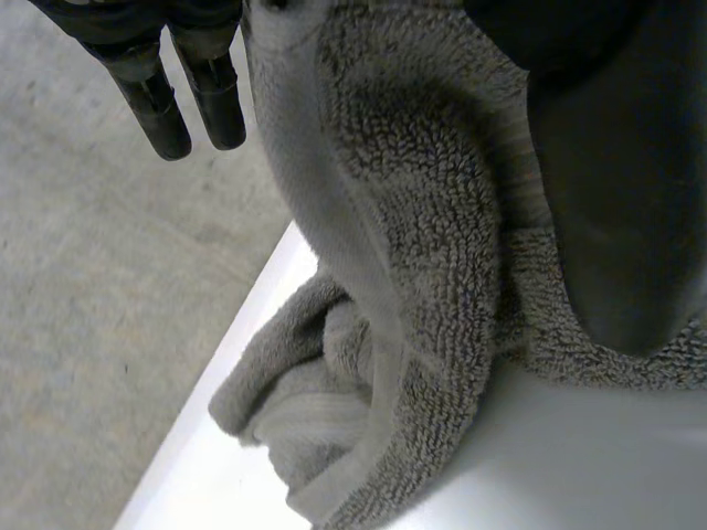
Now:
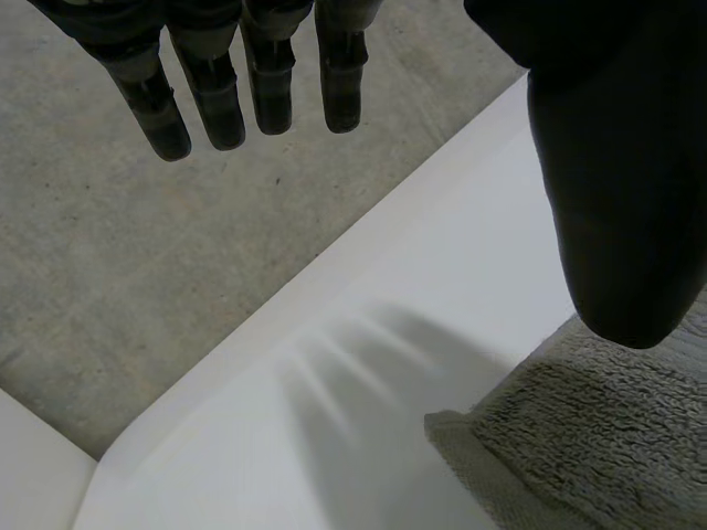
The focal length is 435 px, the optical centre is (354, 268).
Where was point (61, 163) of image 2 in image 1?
out of view
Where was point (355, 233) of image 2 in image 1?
[201, 385]
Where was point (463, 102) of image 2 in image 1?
[258, 247]
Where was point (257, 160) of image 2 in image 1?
[102, 360]
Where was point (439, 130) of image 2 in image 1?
[246, 276]
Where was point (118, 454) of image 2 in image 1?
out of view
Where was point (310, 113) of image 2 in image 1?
[135, 306]
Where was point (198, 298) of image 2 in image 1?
[85, 491]
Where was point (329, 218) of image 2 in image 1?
[180, 378]
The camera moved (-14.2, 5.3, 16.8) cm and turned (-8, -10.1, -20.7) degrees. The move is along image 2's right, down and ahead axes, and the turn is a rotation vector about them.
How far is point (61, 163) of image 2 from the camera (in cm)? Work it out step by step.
Match in image 1: out of view, so can't triangulate
Depth by eye ≈ 43.9 cm
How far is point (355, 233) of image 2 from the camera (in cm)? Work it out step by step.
Match in image 1: (201, 385)
Lens distortion: small
Corrected for the turn = (201, 385) rotated by (8, 10.1, 20.7) degrees = (265, 275)
Shift in x = 265 - 355 = -90 px
Pixels from centre = 265 - 354 = -89 px
Depth = (focal length · move right - pixels from centre · move ahead) / shift = (435 · (-14.2) - (-89) · 16.8) / (-90) = (-6177 - (-1495.2)) / (-90) = -4681.8 / (-90) = 52.0 cm
